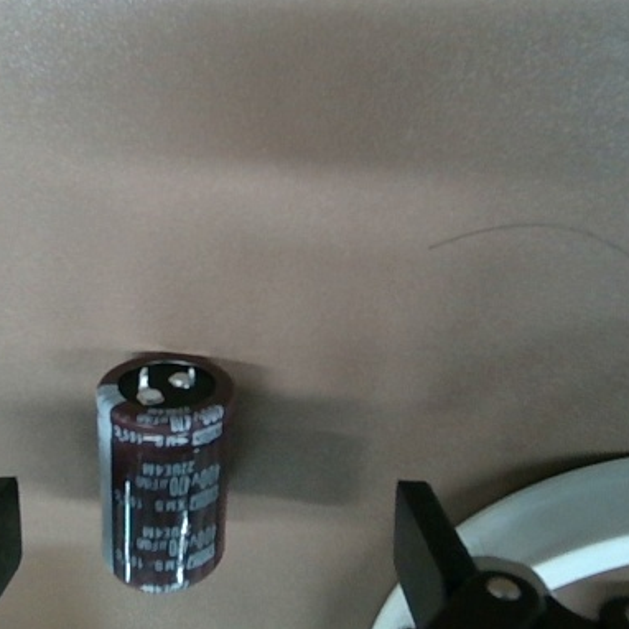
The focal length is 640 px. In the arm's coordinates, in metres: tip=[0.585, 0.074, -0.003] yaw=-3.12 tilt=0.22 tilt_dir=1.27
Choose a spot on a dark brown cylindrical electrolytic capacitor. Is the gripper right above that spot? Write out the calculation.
Dark brown cylindrical electrolytic capacitor: at (163, 405)
Spot straight below the gripper: (207, 515)
Gap right in the picture ≈ -0.005 m
Gap up in the picture ≈ 0.042 m
Picture right, in the arm's axes = (cos(yaw), sin(yaw)) = (cos(-3.12), sin(-3.12)) = (-1.000, -0.022)
Picture up, in the arm's axes = (-sin(yaw), cos(yaw)) = (0.022, -1.000)
Move = gap right * picture right + gap up * picture up = -0.005 * (-1.000, -0.022) + 0.042 * (0.022, -1.000) = (0.006, -0.042) m
New position = tip + move = (0.585, 0.074) + (0.006, -0.042) = (0.591, 0.032) m
Distance to move = sqrt(0.006^2 + (-0.042)^2) = 0.042 m
Lined up (within 0.02 m)? 0.042 >= 0.02, so no
